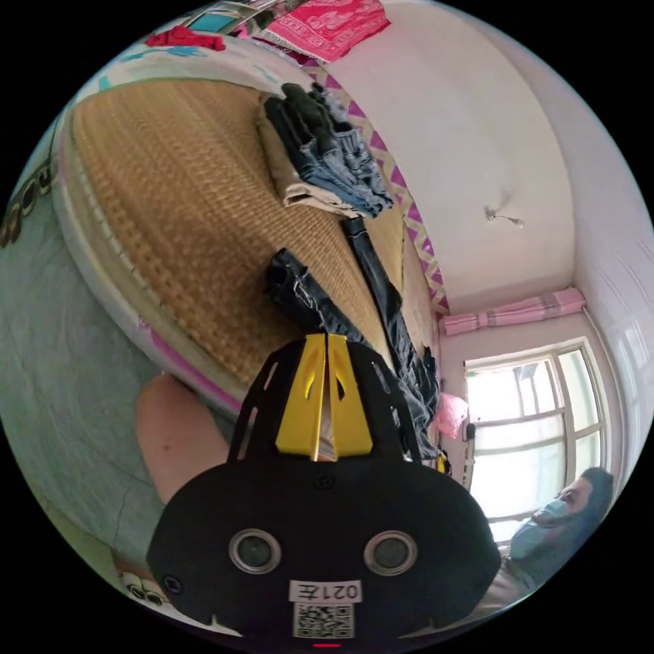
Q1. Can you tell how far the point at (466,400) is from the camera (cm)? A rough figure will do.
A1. 224 cm

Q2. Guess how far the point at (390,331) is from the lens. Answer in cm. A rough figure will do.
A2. 78 cm

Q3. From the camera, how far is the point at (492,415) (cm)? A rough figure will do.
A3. 200 cm

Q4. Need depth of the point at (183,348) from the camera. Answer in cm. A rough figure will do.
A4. 21 cm

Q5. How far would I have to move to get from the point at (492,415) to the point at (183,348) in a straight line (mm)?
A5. 3314 mm

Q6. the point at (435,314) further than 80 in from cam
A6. yes

